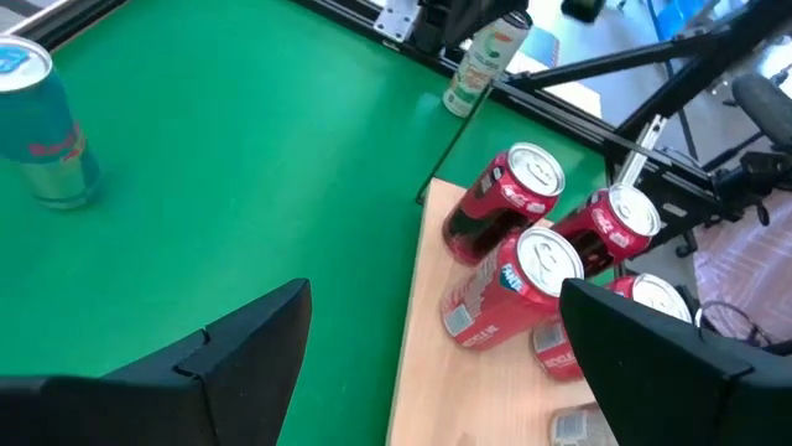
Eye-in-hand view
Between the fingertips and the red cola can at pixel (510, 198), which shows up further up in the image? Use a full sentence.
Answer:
The red cola can at pixel (510, 198) is further up in the image.
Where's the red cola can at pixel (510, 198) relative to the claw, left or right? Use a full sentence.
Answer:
From the hand's current position, the red cola can at pixel (510, 198) is to the right.
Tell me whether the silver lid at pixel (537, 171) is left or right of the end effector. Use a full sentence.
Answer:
To grasp the silver lid at pixel (537, 171), the jaws have to slide right.
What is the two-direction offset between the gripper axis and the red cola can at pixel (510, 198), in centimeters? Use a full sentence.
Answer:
To line the gripper up with the red cola can at pixel (510, 198) in its own frame, it should move 8.1 cm to the right and 3.6 cm down.
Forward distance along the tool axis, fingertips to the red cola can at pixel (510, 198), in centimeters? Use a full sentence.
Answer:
Moving straight along its axis, the tool tip reaches the level of the red cola can at pixel (510, 198) after 22.3 cm.
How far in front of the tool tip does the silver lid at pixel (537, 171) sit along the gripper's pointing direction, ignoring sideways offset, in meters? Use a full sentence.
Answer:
The remaining forward travel before the fingers are even with the silver lid at pixel (537, 171) is 0.236 m.
